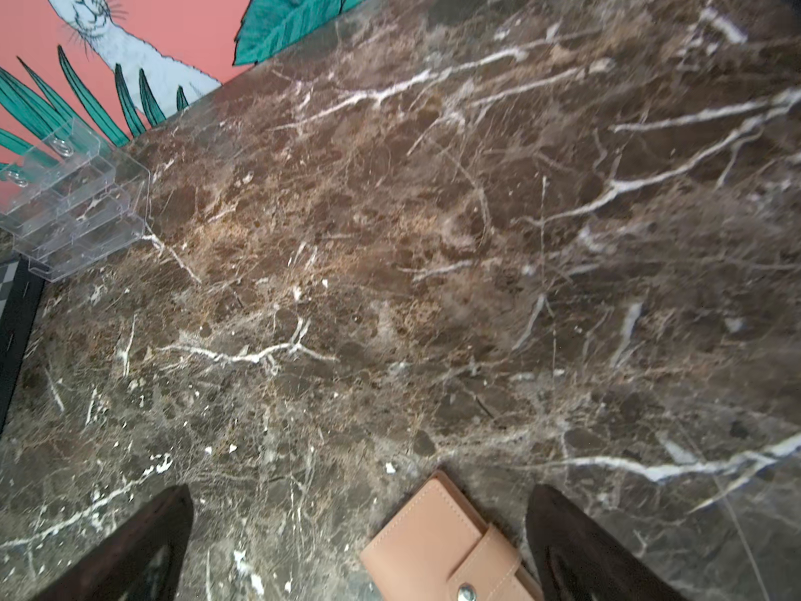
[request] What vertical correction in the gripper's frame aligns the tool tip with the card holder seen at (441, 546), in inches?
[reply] 5.0 down
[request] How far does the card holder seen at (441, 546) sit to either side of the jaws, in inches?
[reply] 2.1 to the right
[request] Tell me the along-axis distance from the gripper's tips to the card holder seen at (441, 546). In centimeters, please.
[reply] 6.3
